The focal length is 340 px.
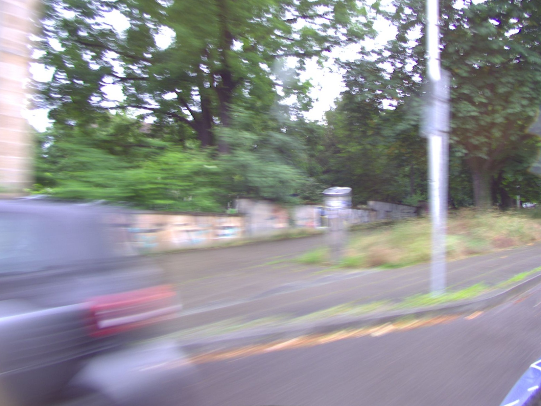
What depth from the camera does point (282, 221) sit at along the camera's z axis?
44.8ft

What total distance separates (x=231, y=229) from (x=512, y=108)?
13.0 metres

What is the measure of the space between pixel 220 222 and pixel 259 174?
2.12 meters

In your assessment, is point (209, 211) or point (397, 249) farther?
point (209, 211)

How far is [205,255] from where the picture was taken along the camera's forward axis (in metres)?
8.91

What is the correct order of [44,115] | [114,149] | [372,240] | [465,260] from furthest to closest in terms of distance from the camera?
[114,149] → [44,115] → [372,240] → [465,260]

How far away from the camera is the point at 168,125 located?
2654 cm

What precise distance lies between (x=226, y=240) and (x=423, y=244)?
606cm

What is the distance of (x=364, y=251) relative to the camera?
319 inches

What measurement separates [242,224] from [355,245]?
14.2 ft

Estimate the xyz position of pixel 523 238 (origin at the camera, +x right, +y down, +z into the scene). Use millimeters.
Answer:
(8642, 1152, 11431)

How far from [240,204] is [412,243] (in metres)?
6.18

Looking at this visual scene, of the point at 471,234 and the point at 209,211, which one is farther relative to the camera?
the point at 209,211

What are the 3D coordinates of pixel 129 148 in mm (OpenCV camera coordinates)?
(-10290, -3835, 24468)

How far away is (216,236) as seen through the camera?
35.5ft

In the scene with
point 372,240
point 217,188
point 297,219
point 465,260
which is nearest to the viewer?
point 465,260

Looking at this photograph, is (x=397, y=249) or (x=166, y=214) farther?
(x=166, y=214)

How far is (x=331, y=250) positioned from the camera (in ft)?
26.3

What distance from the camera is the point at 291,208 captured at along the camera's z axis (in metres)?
14.0

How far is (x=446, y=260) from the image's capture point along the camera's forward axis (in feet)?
25.3

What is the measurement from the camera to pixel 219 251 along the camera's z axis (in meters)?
9.82

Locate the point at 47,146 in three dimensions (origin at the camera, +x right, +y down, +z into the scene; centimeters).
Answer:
(-3243, -793, 4883)

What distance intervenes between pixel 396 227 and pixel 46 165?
9799 mm
